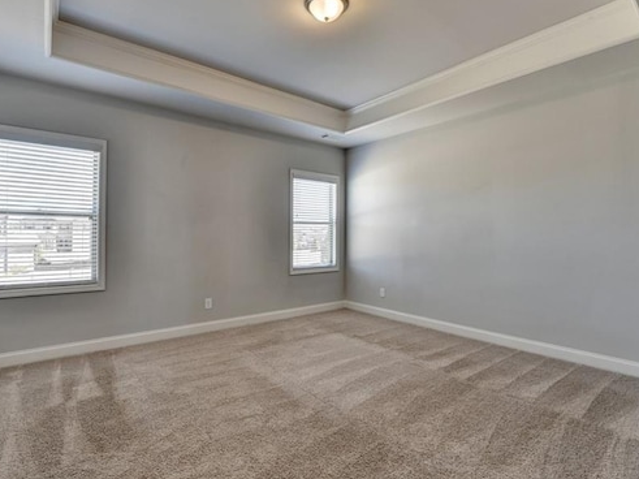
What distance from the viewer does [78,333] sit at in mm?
3708

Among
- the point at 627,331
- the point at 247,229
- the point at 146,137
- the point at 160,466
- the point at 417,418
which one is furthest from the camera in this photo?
the point at 247,229

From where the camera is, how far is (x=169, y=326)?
426 centimetres

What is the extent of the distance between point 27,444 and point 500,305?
13.6ft

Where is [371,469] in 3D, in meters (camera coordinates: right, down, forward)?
(0.27, 1.19, 1.86)

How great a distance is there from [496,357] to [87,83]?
188 inches

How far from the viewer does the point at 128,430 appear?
2284 mm

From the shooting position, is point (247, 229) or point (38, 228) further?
point (247, 229)

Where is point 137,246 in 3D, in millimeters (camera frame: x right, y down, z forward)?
(-1985, 78, 4049)

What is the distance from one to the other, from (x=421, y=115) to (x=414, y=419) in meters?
3.27

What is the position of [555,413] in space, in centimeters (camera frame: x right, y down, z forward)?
(162, 119, 241)

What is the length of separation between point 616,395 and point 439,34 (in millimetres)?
3183

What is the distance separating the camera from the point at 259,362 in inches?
136

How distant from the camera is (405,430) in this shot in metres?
2.23

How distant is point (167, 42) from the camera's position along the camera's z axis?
3.21 m

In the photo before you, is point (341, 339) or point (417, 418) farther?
point (341, 339)

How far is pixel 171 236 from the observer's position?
4266mm

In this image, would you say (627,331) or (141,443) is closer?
(141,443)

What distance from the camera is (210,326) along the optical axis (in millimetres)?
4528

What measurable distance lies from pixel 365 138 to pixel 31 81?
3.79m

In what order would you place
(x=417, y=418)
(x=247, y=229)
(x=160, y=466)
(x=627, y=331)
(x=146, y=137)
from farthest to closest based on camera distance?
(x=247, y=229) > (x=146, y=137) > (x=627, y=331) > (x=417, y=418) > (x=160, y=466)

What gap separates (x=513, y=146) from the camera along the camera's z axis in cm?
385

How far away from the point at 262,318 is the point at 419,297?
2155 mm
